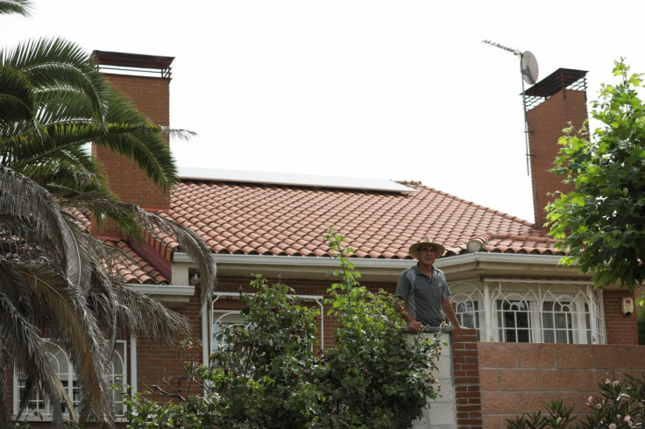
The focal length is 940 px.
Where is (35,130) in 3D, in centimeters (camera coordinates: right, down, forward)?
(-330, -97, 1085)

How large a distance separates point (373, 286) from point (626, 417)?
6659 mm

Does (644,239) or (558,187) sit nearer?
(644,239)

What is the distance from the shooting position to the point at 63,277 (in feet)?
31.4

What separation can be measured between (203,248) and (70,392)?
10.1 feet

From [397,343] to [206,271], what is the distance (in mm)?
3861

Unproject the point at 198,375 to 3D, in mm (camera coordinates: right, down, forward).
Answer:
(-1206, 1564, 9164)

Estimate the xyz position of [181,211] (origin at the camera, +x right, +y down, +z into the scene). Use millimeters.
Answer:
(-2460, -54, 16484)

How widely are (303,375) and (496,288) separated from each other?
22.4 ft

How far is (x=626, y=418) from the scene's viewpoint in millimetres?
8758

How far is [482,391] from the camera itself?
9.11m

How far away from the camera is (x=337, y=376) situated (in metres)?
8.52

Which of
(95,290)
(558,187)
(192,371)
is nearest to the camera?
(192,371)

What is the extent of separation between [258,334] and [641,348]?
4187mm

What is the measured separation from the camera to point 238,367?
8.88 metres

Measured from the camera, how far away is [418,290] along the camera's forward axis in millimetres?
9609

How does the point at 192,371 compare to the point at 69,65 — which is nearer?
the point at 192,371

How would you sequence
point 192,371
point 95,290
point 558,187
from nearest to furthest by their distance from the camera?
point 192,371
point 95,290
point 558,187

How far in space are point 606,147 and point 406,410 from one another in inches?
132

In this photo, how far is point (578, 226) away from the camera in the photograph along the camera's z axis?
943cm

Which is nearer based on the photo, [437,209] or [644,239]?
[644,239]

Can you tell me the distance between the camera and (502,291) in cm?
1483

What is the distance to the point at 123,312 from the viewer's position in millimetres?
11180
